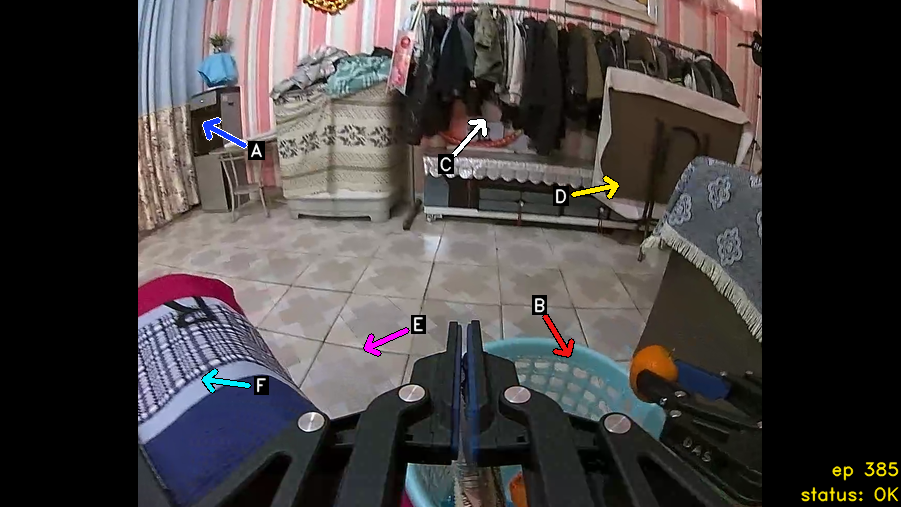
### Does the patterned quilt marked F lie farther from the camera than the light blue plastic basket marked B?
No.

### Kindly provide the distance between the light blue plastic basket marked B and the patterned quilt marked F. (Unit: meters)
Around 0.39 m.

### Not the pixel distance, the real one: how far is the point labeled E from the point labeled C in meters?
Around 1.64 m.

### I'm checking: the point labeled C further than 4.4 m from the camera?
No.

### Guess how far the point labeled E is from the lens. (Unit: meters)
Around 1.00 m.

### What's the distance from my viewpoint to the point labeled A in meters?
Around 1.88 m.

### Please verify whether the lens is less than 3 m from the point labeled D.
Yes.

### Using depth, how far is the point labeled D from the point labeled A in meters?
Around 2.97 m.

